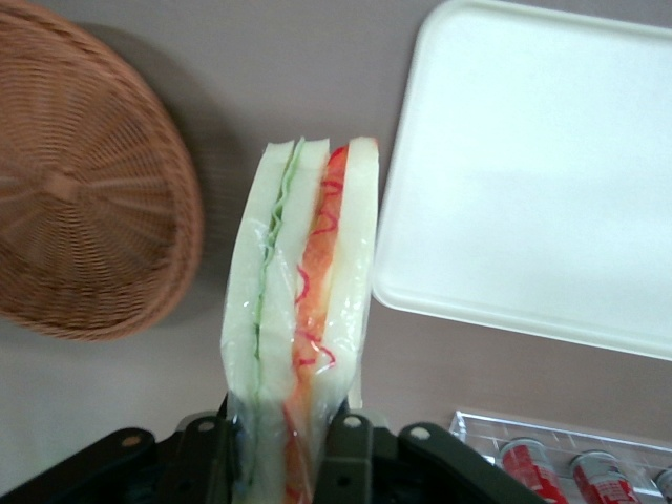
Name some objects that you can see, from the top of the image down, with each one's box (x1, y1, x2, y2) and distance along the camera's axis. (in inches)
- brown wicker basket: [0, 0, 203, 340]; 15.3 in
- white plastic tray: [374, 0, 672, 359]; 13.8 in
- clear plastic bin: [449, 411, 672, 504]; 17.9 in
- red soda can: [500, 438, 568, 504]; 17.3 in
- red soda can: [570, 450, 642, 504]; 16.9 in

